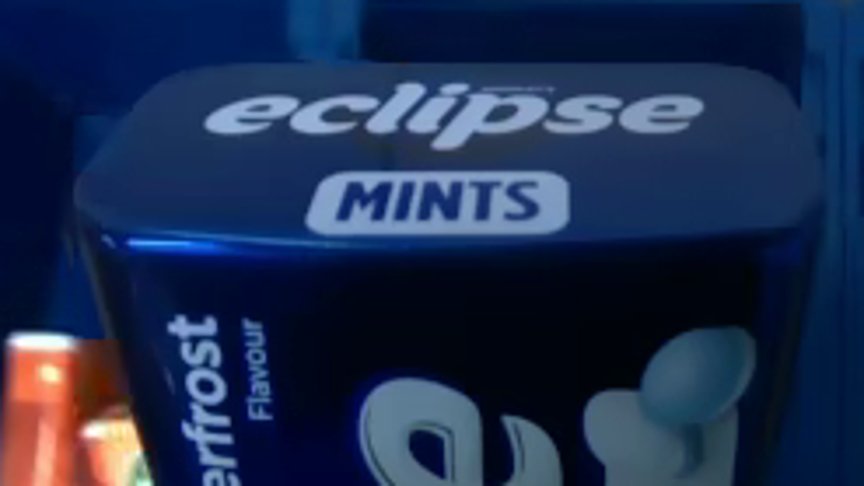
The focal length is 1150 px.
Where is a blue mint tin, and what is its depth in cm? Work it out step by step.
Position in the image: (452, 466)
Opposite edges: (152, 438), (771, 438)
Apparent size = 771 - 152 = 619 px
Real size ≈ 3.4 cm
Depth = focal length * real size / apparent size = 1150 * 3.4 / 619 = 6.3 cm
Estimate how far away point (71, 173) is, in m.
0.30
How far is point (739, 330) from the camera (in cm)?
6.0
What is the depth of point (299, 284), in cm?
5.9
